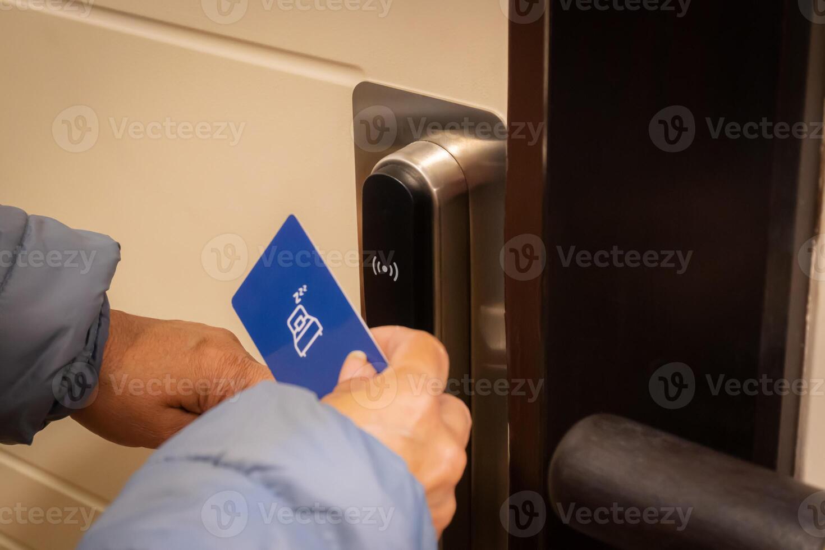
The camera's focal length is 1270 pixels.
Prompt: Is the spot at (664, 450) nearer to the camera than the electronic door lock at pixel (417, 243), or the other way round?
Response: spot at (664, 450)

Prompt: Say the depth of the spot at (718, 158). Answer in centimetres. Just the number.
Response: 57.4

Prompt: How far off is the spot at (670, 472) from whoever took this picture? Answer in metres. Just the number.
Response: 0.556

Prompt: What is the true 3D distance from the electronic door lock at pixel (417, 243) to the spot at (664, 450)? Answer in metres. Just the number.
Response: 0.184

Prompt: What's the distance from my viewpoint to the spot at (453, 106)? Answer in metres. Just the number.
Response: 0.688

